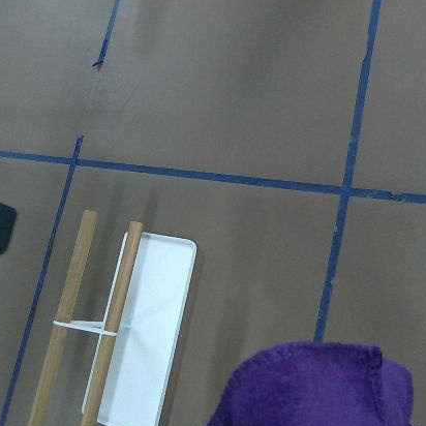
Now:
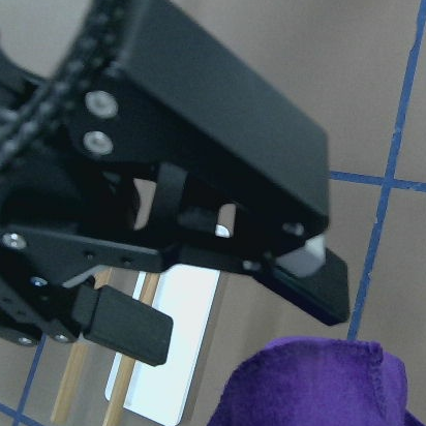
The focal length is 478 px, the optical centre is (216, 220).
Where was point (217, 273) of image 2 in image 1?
[186, 287]
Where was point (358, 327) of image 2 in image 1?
[322, 334]
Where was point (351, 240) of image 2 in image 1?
[313, 249]
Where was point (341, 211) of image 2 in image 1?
[303, 221]
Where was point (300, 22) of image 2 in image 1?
[257, 35]
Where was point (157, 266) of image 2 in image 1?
moved
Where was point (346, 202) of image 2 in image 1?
[307, 211]
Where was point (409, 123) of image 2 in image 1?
[365, 132]
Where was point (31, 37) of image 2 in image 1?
out of view
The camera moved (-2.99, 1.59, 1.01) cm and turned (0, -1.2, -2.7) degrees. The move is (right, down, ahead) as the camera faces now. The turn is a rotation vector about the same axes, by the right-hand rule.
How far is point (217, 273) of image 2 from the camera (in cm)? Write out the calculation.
Same point in image 1: (186, 287)
Lens distortion: small
Corrected for the turn = (186, 287) rotated by (0, 1.2, 2.7) degrees = (193, 286)
Disparity in x = 193 - 217 = -24 px
Pixels from centre = 193 - 216 = -23 px
Depth = (focal length * move right - pixels from centre * move ahead) / disparity = (478 * (-2.99) - (-23) * 1.01) / (-24) = (-1429.22 - (-23.23)) / (-24) = -1405.99 / (-24) = 58.6 cm
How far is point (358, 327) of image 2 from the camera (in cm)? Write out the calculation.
Same point in image 1: (322, 334)
Lens distortion: small
Corrected for the turn = (322, 334) rotated by (0, 1.2, 2.7) degrees = (327, 340)
Disparity in x = 327 - 358 = -31 px
Pixels from centre = 327 - 216 = 111 px
Depth = (focal length * move right - pixels from centre * move ahead) / disparity = (478 * (-2.99) - 111 * 1.01) / (-31) = (-1429.22 - 112.11) / (-31) = -1541.33 / (-31) = 49.7 cm
